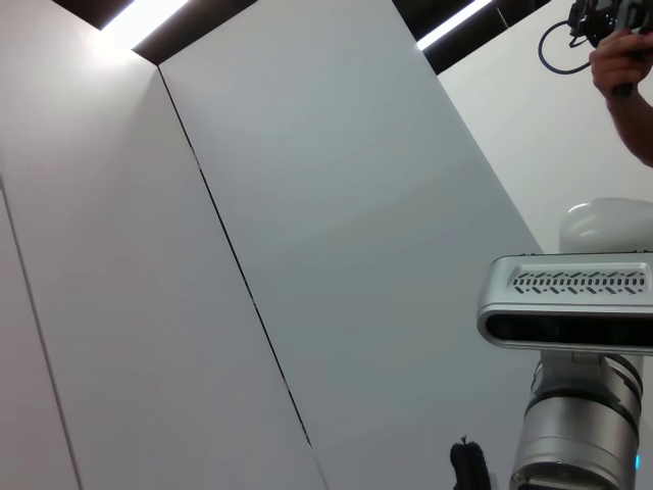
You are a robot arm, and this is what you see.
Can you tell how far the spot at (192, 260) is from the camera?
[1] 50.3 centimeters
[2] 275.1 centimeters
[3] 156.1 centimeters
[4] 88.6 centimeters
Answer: [4]
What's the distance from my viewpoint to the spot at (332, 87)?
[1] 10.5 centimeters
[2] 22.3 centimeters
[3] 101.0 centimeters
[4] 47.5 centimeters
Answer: [3]
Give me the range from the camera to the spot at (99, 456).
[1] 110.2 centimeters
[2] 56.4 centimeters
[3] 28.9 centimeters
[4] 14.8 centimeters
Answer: [2]
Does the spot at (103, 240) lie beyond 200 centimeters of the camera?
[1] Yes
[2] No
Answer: [2]
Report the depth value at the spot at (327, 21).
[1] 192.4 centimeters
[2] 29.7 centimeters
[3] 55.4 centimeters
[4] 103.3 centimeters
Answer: [4]
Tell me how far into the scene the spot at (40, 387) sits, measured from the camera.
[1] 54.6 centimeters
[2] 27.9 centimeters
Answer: [1]
